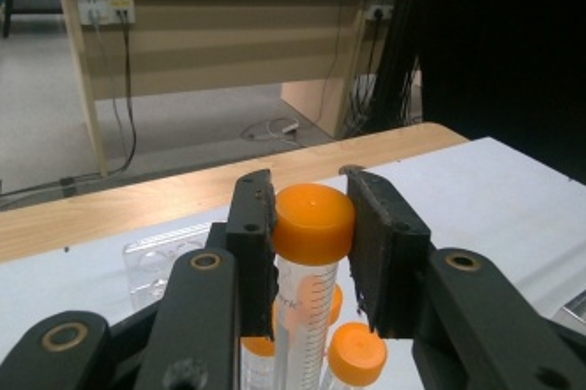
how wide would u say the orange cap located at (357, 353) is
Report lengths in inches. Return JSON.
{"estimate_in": 0.8}
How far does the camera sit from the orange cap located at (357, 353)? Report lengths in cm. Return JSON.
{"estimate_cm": 13.9}
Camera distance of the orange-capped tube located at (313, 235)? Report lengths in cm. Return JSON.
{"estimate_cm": 9.5}
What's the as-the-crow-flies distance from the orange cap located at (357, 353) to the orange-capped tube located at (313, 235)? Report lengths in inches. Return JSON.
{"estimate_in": 2.7}
